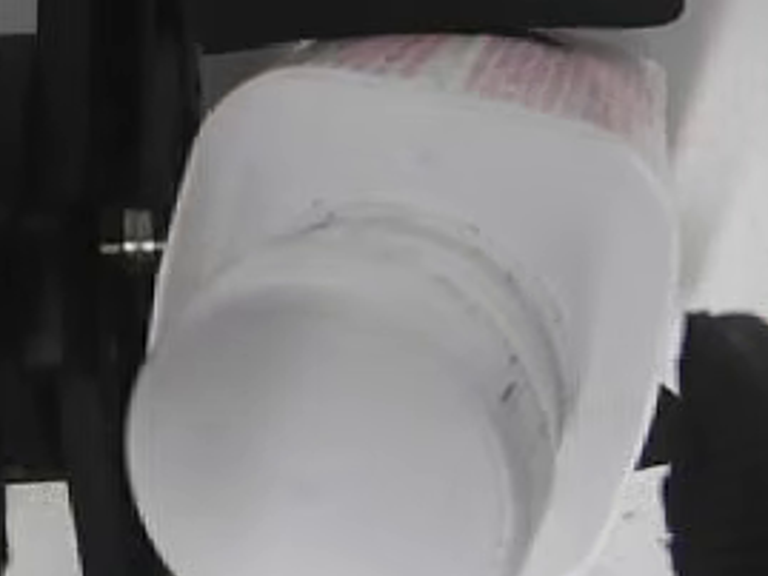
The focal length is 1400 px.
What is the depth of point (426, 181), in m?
0.146
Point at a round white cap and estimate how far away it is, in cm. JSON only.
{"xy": [338, 440], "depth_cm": 12.8}
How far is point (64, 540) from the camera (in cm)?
28.6
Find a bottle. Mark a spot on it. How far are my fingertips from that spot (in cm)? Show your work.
Where the fingertips would meet: at (341, 422), depth ~ 12.1 cm
Bottle: at (415, 323), depth ~ 12.6 cm
Ahead = object depth - fingertip depth = 12.6 - 12.1 = 0.5 cm
Right of the fingertips ~ 0.7 cm
Down from the fingertips ~ -0.8 cm
Total distance = sqrt(ahead**2 + right**2 + down**2) = sqrt(0.5**2 + 0.7**2 + (-0.8)**2) = 1.2 cm
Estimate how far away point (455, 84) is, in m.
0.156
